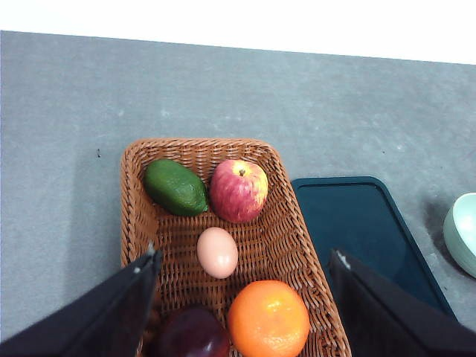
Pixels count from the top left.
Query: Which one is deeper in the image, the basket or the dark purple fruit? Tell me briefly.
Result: The basket.
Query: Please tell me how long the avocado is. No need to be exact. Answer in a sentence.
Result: I'd put the avocado at 86mm.
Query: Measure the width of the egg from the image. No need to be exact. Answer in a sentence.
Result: I'd put it at 43mm.
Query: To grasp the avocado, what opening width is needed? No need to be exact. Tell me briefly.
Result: 54mm or so.
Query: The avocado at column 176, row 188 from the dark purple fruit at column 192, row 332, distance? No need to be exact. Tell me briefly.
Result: Best guess: 157mm.
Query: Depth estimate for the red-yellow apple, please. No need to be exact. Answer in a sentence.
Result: That's 378mm.
